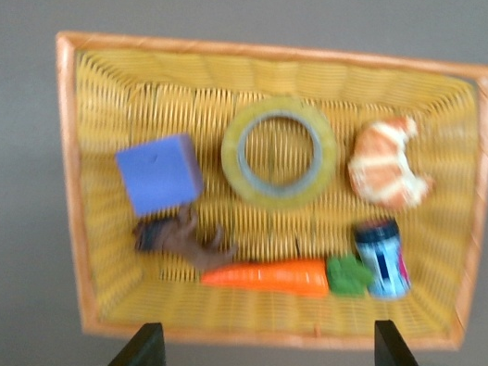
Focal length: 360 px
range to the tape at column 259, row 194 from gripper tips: 21.6 centimetres
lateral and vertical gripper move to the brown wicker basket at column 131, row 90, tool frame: 15.6 centimetres to the left; 14.5 centimetres up
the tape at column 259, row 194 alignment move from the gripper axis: 2.2 centimetres to the left; 3.8 centimetres up
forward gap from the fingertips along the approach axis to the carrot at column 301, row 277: 22.3 centimetres
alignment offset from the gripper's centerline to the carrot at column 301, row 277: 2.1 centimetres to the right; 5.6 centimetres down
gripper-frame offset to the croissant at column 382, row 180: 10.2 centimetres to the right; 5.2 centimetres up; 20.4 centimetres forward
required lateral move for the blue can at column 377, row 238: right
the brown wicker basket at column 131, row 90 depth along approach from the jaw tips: 22.8 centimetres
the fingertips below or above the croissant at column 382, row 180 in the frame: below
